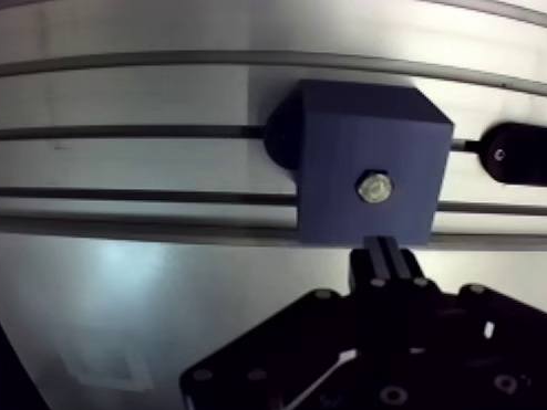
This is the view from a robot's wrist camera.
Determine the physical width of the bolt at (x=375, y=184). (Unit: inches) Leave out the unit. Answer: 0.7
the depth at the dark blue block in inches? Leave out the unit. Answer: 7.9
Where along the depth axis is the bolt at (x=375, y=184), counting from the camera in inches? Leave out the unit. Answer: 8.4
